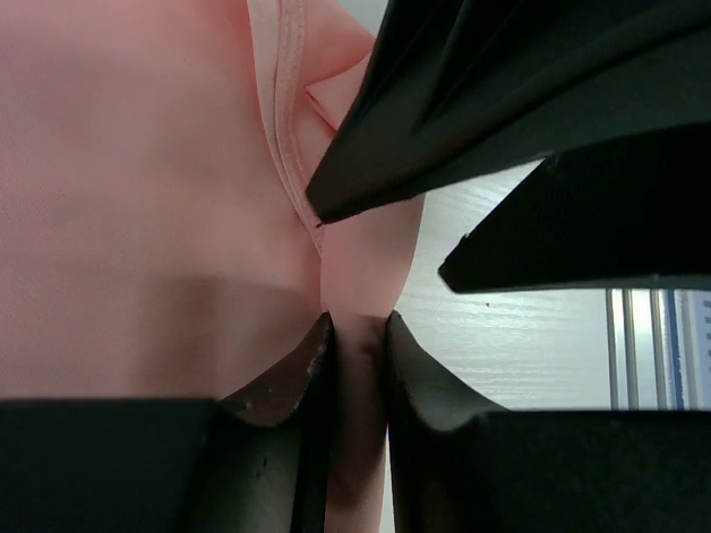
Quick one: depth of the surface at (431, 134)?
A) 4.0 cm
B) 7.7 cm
B
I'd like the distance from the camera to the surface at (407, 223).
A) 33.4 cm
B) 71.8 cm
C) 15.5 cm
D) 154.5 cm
C
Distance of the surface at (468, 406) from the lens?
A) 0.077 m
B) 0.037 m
A
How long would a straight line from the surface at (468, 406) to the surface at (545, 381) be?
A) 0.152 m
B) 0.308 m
A
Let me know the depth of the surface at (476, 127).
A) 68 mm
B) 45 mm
A
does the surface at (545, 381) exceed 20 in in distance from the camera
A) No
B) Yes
A
